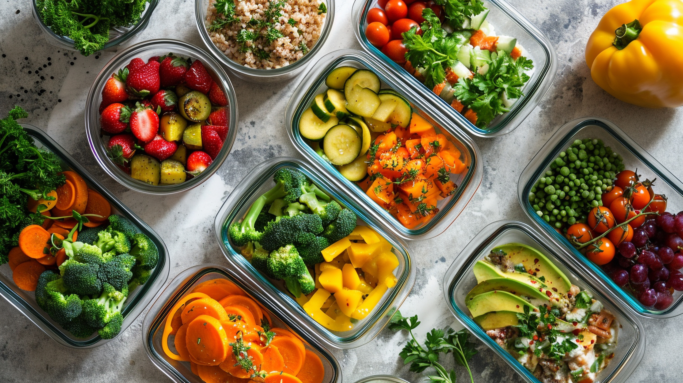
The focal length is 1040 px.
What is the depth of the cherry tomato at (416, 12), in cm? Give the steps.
Opposite edges: (419, 1), (419, 23)
True size ≈ 2.4 cm
Size in pixels = 23 - 1 = 22 px
Depth = focal length · true size / size in pixels = 1040 · 2.4 / 22 = 113.5 cm
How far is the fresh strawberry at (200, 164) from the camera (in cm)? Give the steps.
Opposite edges: (186, 172), (207, 153)
True size ≈ 2.8 cm
Size in pixels = √((207 - 186)² + (172 - 153)²) = 28 px
Depth = focal length · true size / size in pixels = 1040 · 2.8 / 28 = 104.0 cm
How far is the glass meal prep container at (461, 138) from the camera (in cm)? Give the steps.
Opposite edges: (301, 80), (462, 209)
True size ≈ 21.7 cm
Size in pixels = √((462 - 301)² + (209 - 80)²) = 206 px
Depth = focal length · true size / size in pixels = 1040 · 21.7 / 206 = 109.6 cm
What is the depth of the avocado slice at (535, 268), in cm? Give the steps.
Opposite edges: (491, 251), (570, 282)
True size ≈ 9.0 cm
Size in pixels = √((570 - 491)² + (282 - 251)²) = 85 px
Depth = focal length · true size / size in pixels = 1040 · 9.0 / 85 = 110.1 cm
